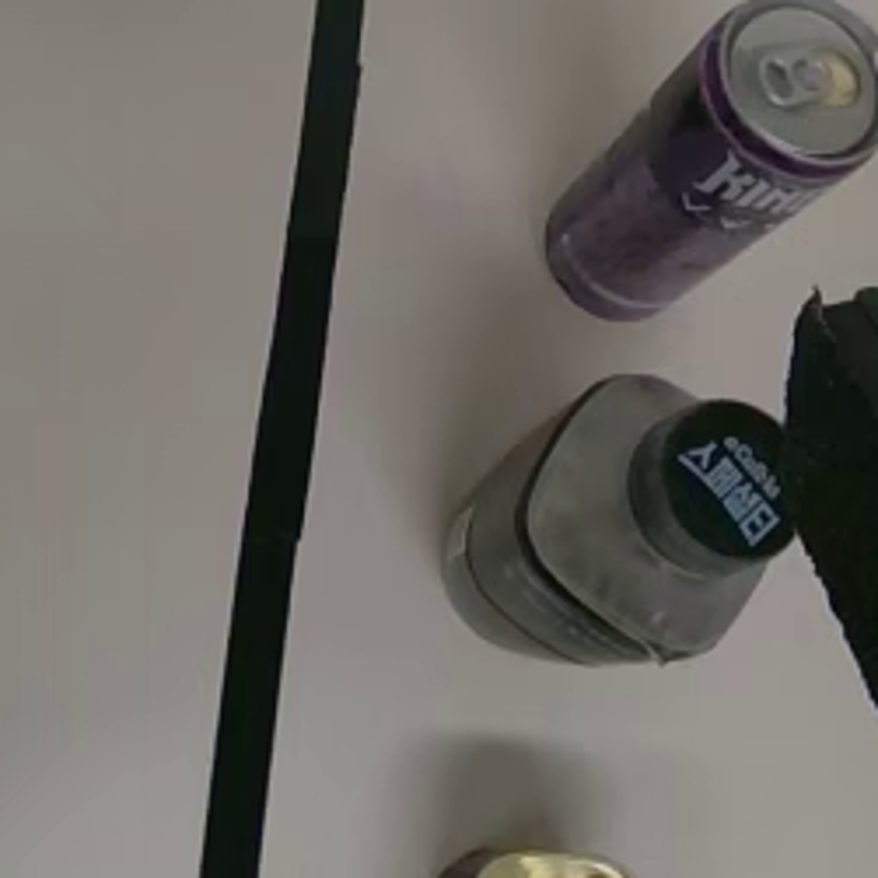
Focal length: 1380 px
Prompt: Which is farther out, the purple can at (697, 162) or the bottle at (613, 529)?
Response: The purple can

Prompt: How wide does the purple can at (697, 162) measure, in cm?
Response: 5 cm

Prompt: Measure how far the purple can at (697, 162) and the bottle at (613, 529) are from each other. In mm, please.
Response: 114 mm

